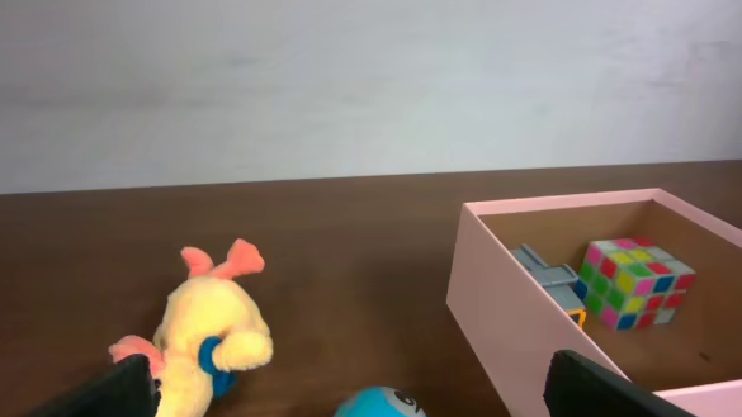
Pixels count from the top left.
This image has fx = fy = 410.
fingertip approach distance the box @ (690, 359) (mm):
177
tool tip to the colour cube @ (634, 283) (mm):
324
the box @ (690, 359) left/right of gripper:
right
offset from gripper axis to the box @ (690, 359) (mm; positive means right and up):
268, -165
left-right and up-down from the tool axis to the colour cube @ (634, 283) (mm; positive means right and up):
224, -111
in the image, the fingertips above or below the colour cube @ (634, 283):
below
